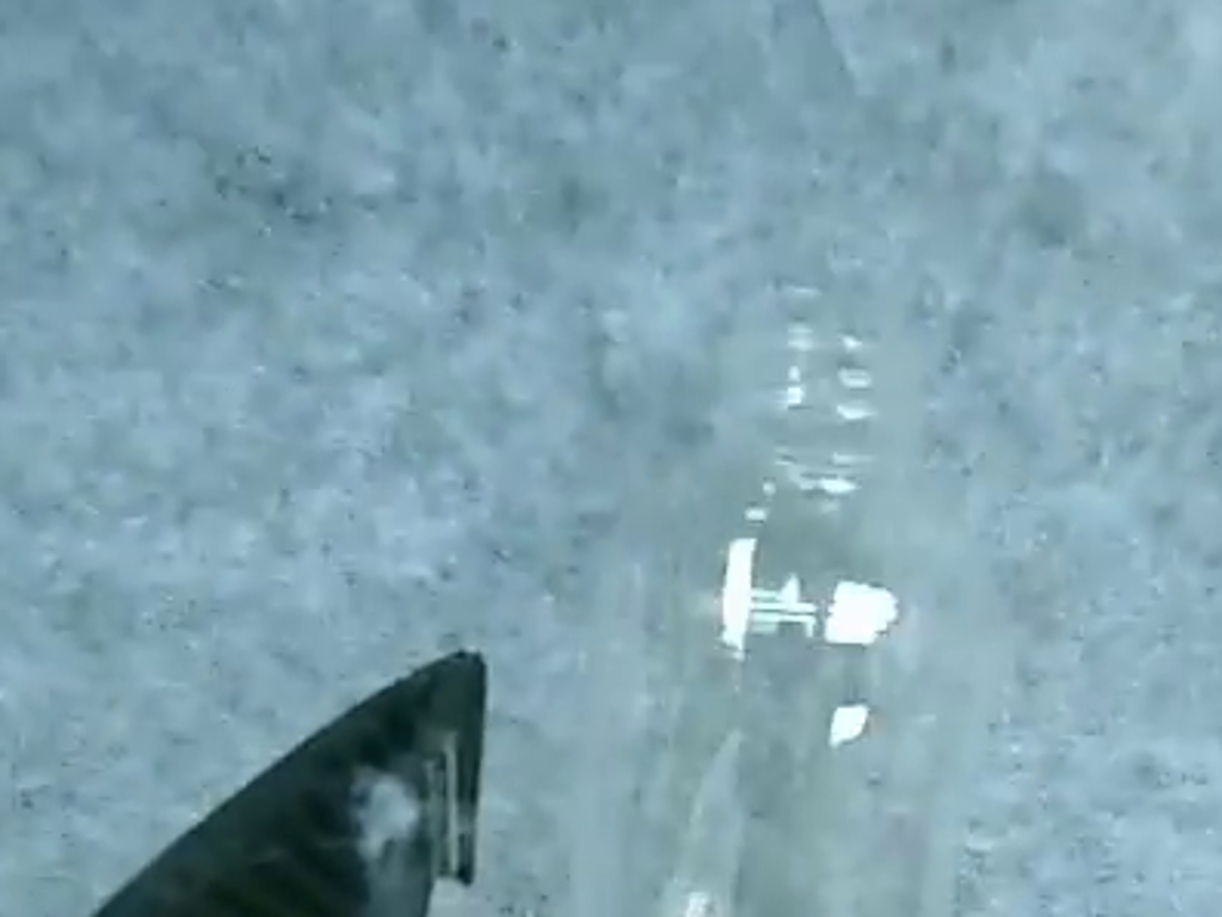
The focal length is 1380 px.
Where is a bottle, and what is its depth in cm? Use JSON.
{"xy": [780, 749], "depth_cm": 17.2}
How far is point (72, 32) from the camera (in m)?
0.141
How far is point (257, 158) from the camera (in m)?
0.145
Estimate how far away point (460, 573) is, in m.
0.163
